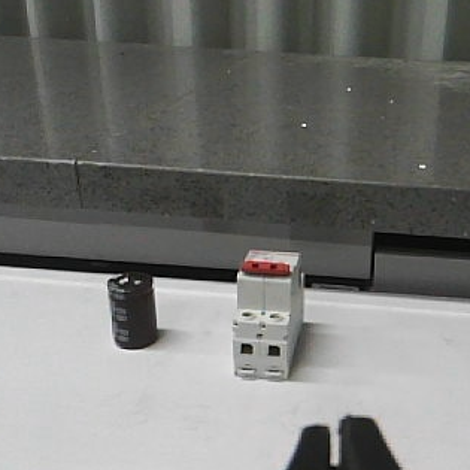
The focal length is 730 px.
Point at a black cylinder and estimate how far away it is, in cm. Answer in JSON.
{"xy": [132, 312], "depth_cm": 49.0}
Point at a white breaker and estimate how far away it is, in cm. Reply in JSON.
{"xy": [267, 318], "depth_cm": 46.5}
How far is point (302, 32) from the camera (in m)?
1.092
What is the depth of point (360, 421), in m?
0.111
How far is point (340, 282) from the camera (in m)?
0.593
